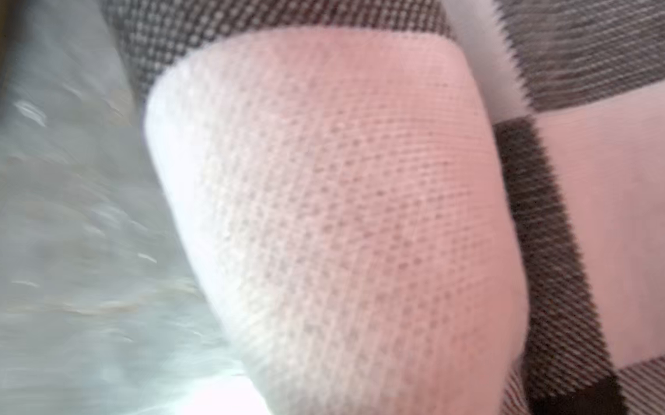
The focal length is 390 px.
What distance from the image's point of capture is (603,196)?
11.3cm

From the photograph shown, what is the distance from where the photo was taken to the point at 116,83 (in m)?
0.169

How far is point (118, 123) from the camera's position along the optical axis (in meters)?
0.169

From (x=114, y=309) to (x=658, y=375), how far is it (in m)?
0.195

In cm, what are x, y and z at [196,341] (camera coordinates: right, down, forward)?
(-4.9, 4.7, 16.4)

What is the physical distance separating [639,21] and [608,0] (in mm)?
13

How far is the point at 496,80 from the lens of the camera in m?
0.117

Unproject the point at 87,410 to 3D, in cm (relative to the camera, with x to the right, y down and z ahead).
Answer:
(-9.0, 7.2, 17.4)

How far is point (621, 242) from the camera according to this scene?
11.2 centimetres

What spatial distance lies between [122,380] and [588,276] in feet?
0.570

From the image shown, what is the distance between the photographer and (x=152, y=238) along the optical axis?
0.167 metres

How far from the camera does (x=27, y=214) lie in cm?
17.8

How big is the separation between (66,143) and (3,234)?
0.041 m

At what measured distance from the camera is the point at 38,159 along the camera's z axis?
0.581 ft

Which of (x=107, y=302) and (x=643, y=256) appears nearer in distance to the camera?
(x=643, y=256)

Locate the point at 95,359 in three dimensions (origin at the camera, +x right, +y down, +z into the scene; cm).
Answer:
(-8.7, 5.4, 17.3)

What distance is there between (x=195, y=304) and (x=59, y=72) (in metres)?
0.098

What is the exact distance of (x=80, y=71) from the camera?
172 mm

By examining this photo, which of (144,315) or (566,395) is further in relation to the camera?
(144,315)

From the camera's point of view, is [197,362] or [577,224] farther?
[197,362]

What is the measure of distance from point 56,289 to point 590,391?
0.196m
